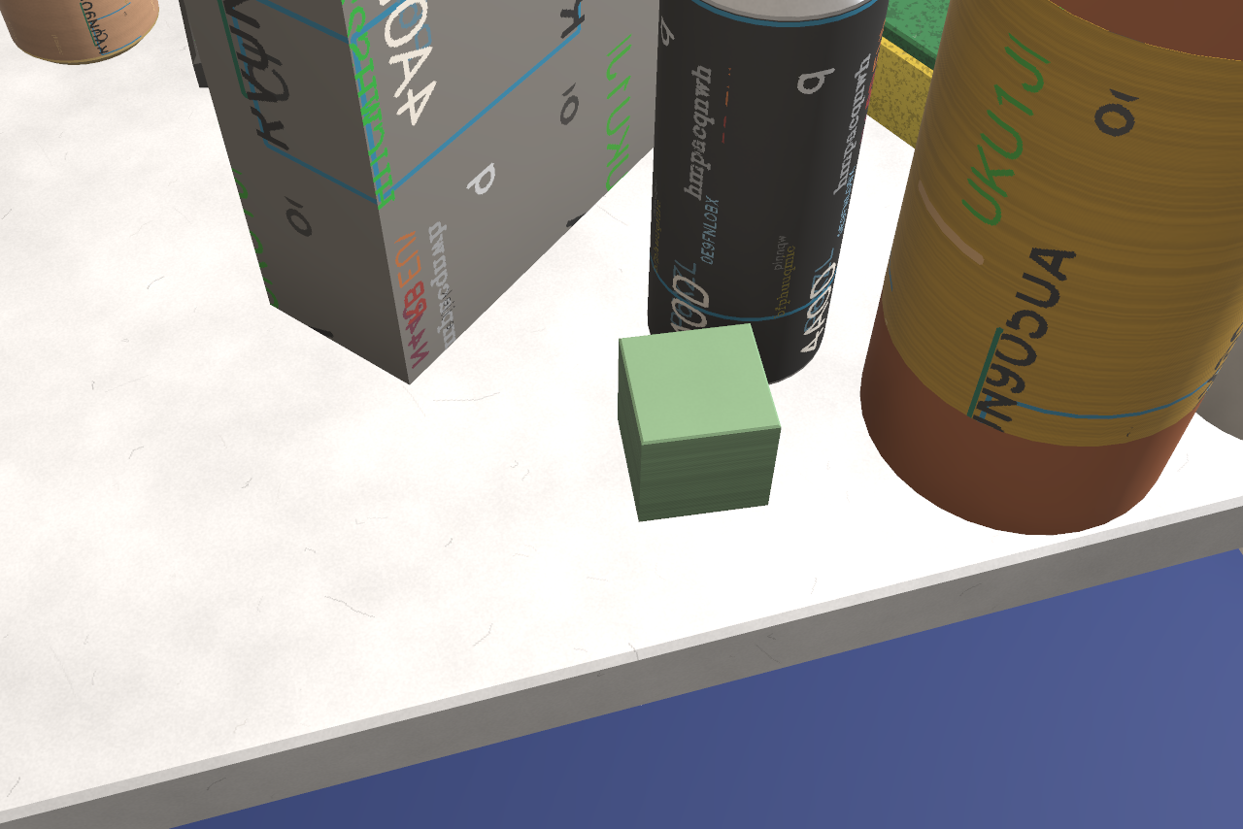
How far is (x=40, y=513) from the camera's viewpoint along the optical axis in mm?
363

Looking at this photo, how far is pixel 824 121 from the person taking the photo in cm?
31.5

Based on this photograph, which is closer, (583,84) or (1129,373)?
(1129,373)

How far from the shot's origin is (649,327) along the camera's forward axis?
0.400 m

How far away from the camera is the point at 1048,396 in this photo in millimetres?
318

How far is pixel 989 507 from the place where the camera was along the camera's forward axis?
357mm

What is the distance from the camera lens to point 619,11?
393mm

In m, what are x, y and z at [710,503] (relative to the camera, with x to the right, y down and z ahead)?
(0.024, 0.024, 0.361)

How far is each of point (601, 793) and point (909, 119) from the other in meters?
0.647

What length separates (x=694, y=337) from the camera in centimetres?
35.7

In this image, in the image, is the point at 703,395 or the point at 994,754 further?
the point at 994,754

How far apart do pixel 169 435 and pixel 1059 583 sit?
254 mm

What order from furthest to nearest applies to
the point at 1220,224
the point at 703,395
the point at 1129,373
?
the point at 703,395 → the point at 1129,373 → the point at 1220,224

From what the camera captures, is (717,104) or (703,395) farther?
(703,395)

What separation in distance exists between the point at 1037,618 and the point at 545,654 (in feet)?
2.651

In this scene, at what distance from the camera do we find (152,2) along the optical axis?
48.7cm

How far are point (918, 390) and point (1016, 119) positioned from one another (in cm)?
9.1

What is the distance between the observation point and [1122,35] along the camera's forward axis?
0.803 feet

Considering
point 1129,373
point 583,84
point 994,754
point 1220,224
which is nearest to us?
point 1220,224

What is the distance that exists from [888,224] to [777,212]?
11.4 cm

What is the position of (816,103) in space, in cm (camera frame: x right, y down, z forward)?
(4.5, -7.1, 30.9)

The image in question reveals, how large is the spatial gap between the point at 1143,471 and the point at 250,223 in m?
0.253

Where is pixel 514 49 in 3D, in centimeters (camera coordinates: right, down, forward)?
(-2.8, -9.6, 35.5)
